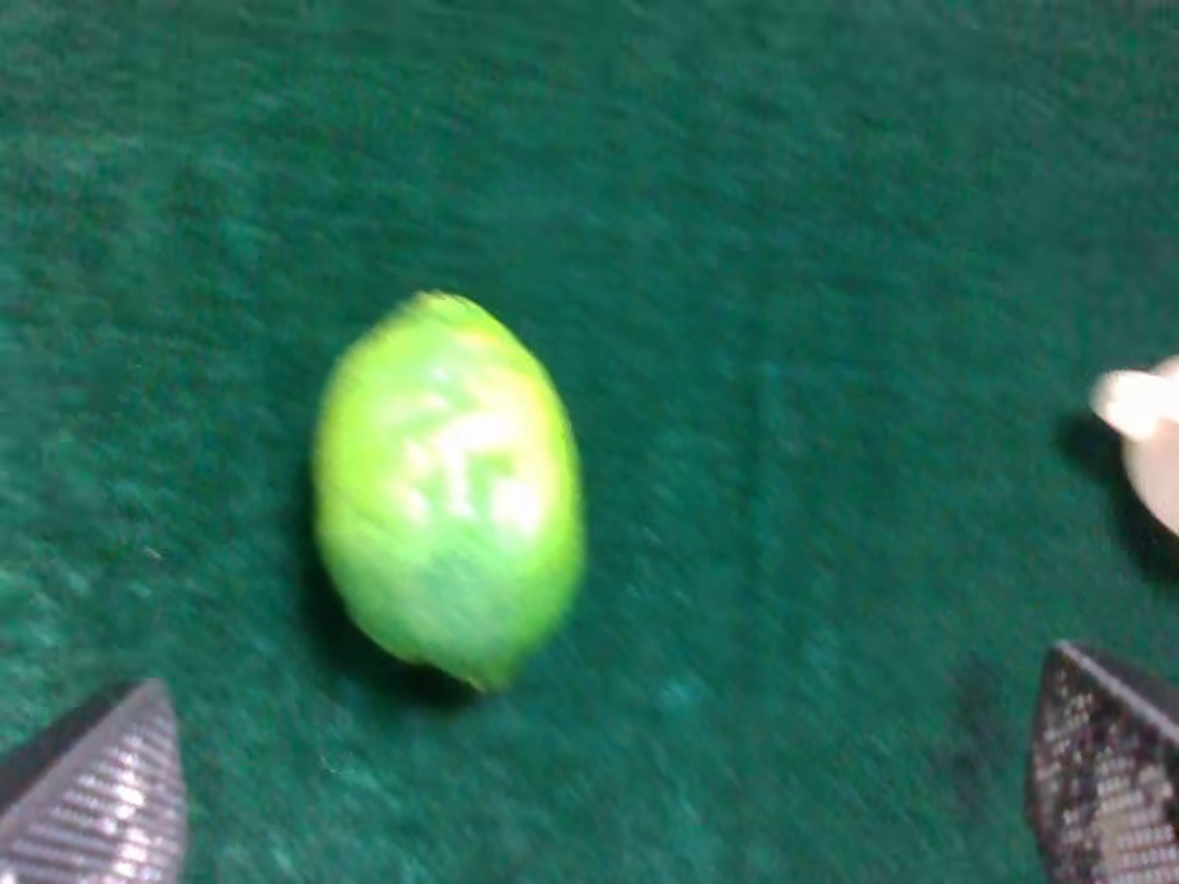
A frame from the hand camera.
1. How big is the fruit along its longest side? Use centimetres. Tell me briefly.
Around 8.4 cm long.
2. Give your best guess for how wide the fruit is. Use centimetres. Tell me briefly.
5.8 cm or so.
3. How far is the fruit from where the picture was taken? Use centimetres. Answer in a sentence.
It's 22.8 cm away.
